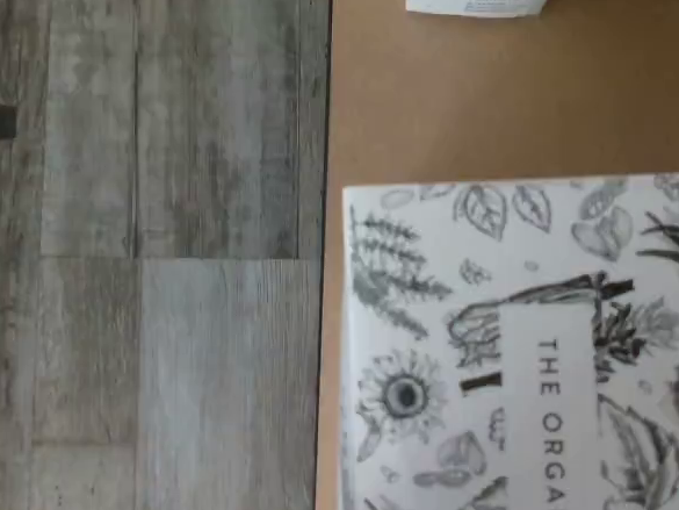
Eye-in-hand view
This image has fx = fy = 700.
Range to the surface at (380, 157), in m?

0.303 metres

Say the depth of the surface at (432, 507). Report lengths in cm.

10.9 centimetres

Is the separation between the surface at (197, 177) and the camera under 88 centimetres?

yes

